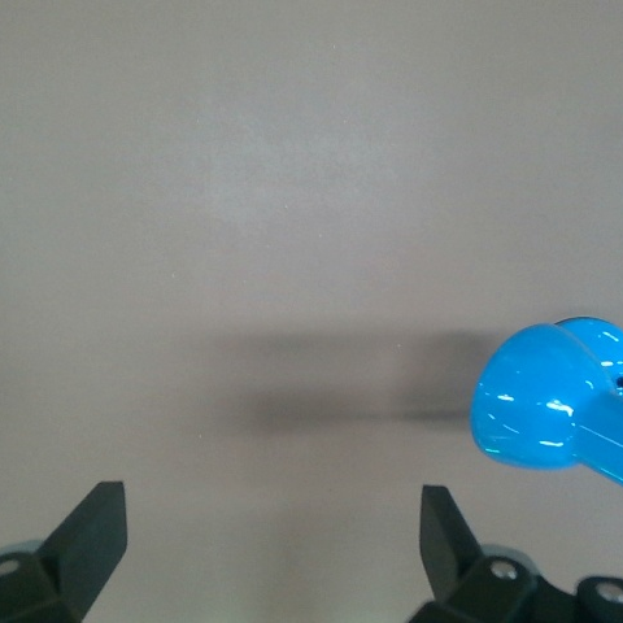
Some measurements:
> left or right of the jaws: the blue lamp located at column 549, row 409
right
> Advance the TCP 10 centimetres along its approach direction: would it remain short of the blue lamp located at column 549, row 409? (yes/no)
yes
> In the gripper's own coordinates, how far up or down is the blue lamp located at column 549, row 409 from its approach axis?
2.7 centimetres down
